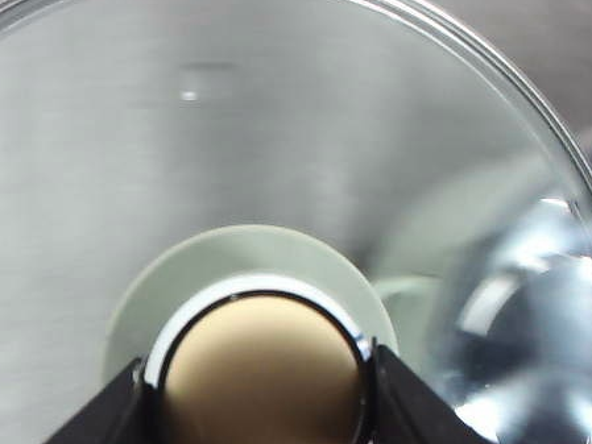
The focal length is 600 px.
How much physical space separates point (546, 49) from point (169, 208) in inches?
10.48

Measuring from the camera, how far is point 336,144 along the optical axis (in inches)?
15.12

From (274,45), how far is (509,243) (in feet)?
0.745

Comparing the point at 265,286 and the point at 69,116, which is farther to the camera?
the point at 69,116

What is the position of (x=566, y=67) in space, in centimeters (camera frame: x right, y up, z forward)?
(17.7, 10.1, 40.3)

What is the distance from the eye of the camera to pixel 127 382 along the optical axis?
10.7 centimetres

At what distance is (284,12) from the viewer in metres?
0.389

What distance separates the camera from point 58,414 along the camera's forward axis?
34.8 centimetres

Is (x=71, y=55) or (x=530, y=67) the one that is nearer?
(x=71, y=55)

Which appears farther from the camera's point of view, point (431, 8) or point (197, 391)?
point (431, 8)

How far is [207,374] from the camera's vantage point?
10.9 centimetres

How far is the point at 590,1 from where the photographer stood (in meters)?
0.410

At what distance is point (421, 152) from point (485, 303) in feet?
0.568

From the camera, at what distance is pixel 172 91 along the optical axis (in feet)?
1.232

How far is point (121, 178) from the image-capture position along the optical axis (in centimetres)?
36.6

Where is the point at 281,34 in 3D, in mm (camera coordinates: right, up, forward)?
(-9, 121, 388)

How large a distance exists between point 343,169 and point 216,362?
0.284 m
